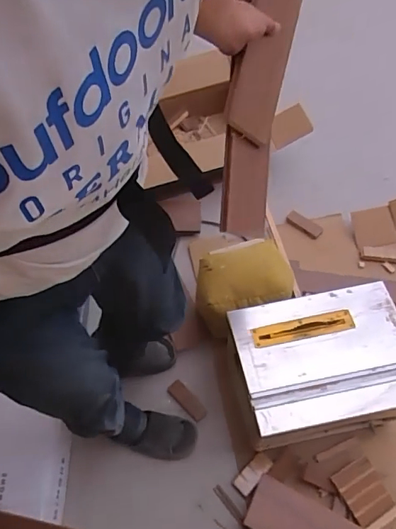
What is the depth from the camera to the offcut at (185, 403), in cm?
131.4
